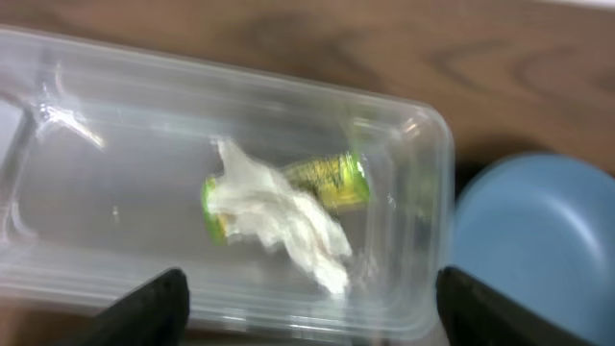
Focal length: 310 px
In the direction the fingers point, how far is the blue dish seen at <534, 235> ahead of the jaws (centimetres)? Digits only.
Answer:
16.5
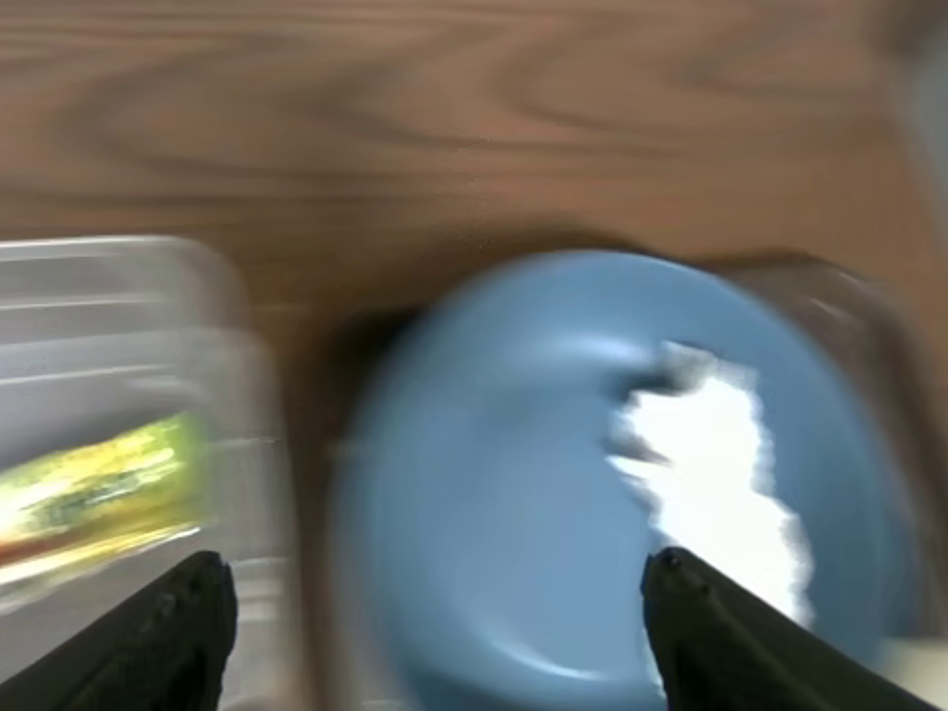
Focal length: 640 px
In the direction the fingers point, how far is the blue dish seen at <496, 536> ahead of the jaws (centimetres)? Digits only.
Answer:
12.9
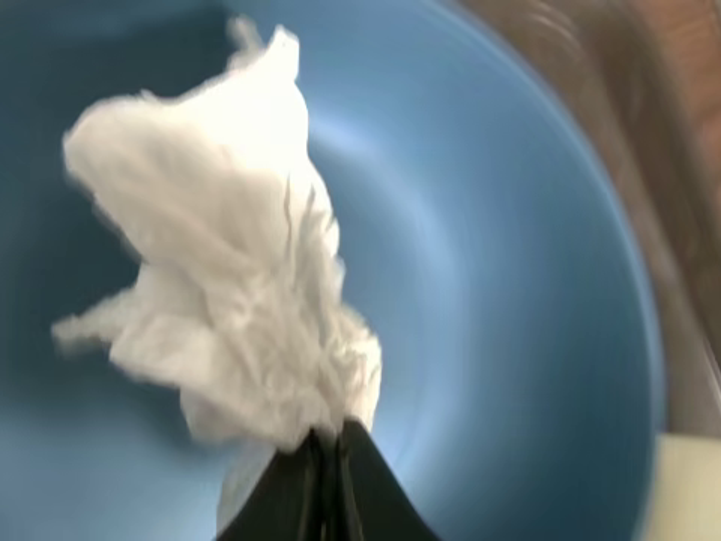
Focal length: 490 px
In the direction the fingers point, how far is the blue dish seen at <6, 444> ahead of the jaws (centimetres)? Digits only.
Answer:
2.0
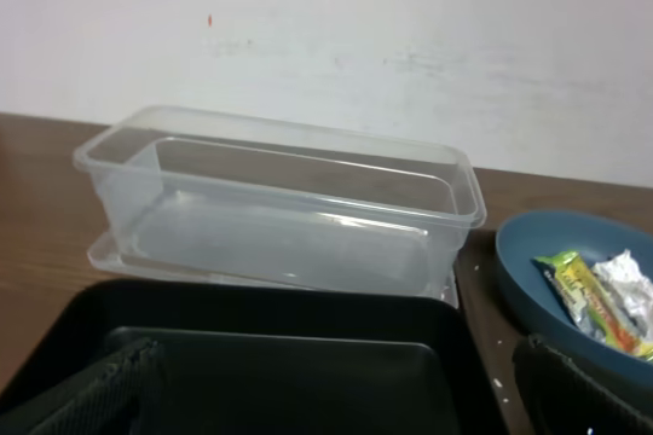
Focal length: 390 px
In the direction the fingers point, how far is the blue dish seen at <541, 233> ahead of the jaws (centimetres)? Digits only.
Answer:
28.7
